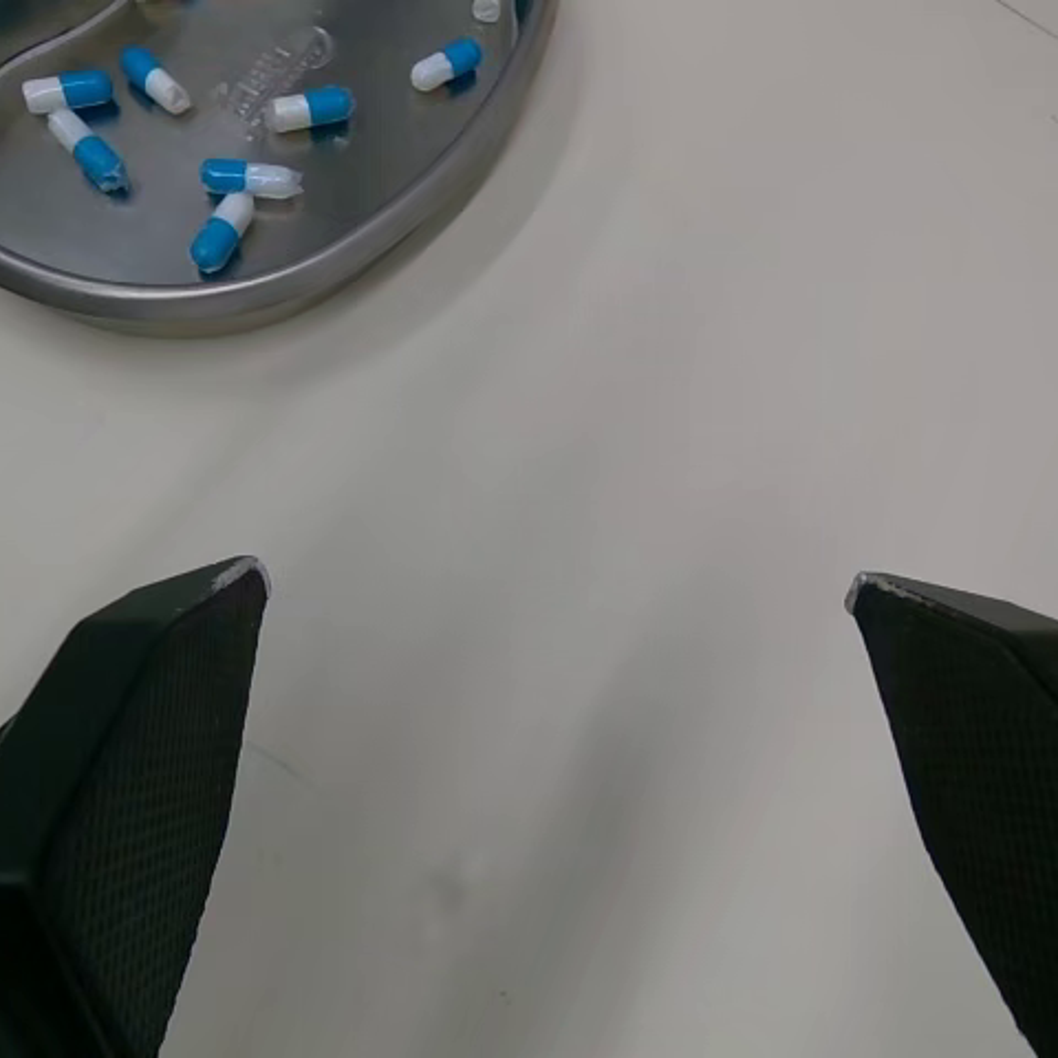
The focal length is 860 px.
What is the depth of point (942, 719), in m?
0.083
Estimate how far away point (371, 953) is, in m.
0.153
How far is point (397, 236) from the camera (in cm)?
18.2
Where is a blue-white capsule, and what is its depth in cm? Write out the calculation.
Position in the image: (461, 56)
Endpoints: (412, 82), (479, 49)
Size in pixels = √((479 − 412)² + (82 − 49)²) = 75 px
Physical size ≈ 1.9 cm
Depth = focal length × physical size ÷ size in pixels = 860 × 1.9 ÷ 75 = 21.8 cm
